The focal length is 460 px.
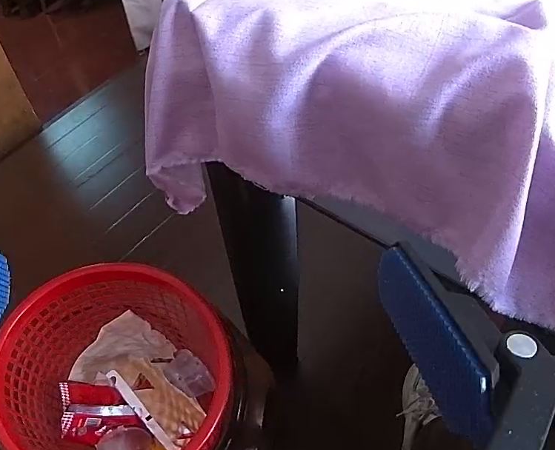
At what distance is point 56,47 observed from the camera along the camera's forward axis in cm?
208.9

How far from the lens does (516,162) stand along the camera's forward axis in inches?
7.09

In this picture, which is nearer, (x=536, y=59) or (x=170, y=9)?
(x=536, y=59)

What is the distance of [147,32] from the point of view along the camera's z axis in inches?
72.70

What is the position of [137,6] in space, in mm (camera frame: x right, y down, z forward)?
(-594, -937, 1735)

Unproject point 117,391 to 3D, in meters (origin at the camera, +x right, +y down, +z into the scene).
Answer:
(-0.149, 0.174, 0.418)

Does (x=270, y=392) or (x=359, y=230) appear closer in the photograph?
(x=359, y=230)

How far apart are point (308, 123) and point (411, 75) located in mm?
62

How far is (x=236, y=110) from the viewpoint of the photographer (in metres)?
0.256

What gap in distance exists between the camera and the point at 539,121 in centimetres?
17.7

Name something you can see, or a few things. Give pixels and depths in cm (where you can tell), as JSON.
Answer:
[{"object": "dark table leg", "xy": [259, 238], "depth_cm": 51.0}, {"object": "red mesh trash basket", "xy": [38, 357]}]

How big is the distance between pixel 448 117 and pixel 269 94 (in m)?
0.097

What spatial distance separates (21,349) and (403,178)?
1.163 feet

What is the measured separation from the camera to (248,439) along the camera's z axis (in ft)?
1.838

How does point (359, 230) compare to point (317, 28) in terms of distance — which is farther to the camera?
point (359, 230)

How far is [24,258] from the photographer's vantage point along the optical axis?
1.134 meters

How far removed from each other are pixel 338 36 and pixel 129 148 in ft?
4.178

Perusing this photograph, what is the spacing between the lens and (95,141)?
142.4 centimetres
